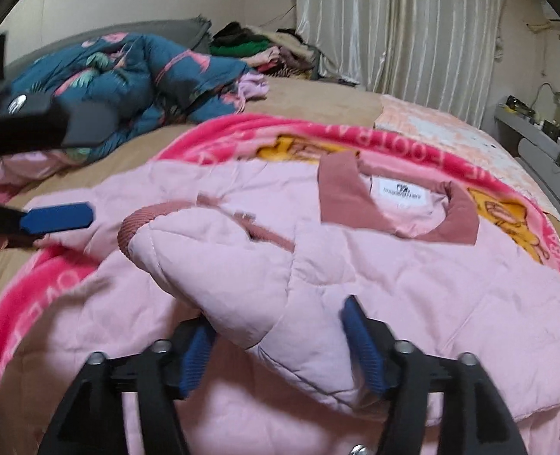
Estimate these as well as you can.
How long would a straight line from the point at <395, 177> to the bright pink blanket at <245, 136> be?
Measured point to point, the point at <395, 177> and the bright pink blanket at <245, 136> are 29.6 centimetres apart.
Tell me how far it is between the pale pink quilted jacket at <420, 295> and the teal floral quilt at <129, 74>.
The pale pink quilted jacket at <420, 295> and the teal floral quilt at <129, 74> sit about 80.7 centimetres from each other.
What's the depth to the tan sheet at <315, 101>?
Seen from the camera, the tan sheet at <315, 101> lies at a depth of 85.4 centimetres.
depth of the teal floral quilt at <129, 74>
Seen from the camera, the teal floral quilt at <129, 74> lies at a depth of 48.1 centimetres.
i need the depth for the bright pink blanket at <245, 136>
From the lens, the bright pink blanket at <245, 136> is about 45.5 centimetres away.
